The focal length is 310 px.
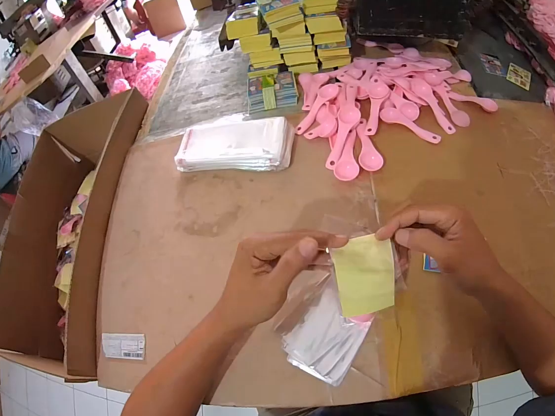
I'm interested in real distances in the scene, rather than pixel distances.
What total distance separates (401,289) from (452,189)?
173 millimetres

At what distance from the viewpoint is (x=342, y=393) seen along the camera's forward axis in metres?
0.309

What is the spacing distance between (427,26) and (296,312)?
0.512m

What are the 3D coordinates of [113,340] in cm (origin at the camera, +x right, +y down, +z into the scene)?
(-26.9, 19.8, 39.7)

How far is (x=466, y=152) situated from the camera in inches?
16.51

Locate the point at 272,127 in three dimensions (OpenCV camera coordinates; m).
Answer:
(-0.010, -0.126, 0.466)

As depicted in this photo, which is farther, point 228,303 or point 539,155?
point 539,155

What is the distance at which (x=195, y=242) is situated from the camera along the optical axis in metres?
0.443

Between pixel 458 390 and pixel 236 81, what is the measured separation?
2.528 feet

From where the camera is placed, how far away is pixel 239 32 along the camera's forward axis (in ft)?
1.615

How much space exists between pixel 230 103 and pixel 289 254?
0.427 meters

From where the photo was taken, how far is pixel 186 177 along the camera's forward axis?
1.640ft

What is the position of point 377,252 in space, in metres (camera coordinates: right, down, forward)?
(0.096, 0.043, 0.281)

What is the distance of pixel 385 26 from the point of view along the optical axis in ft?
1.406

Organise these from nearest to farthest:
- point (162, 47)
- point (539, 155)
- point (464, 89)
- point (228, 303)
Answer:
point (228, 303)
point (539, 155)
point (464, 89)
point (162, 47)

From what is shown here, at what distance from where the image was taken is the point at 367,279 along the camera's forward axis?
0.287m

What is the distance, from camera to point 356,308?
29.8 cm

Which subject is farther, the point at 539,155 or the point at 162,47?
the point at 162,47

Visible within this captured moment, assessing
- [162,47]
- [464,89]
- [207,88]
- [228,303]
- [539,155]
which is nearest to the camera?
[228,303]

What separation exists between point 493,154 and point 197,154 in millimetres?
489

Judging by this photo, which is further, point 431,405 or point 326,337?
point 431,405

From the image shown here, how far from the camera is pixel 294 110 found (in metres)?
0.531

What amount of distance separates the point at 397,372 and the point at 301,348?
12.3 cm
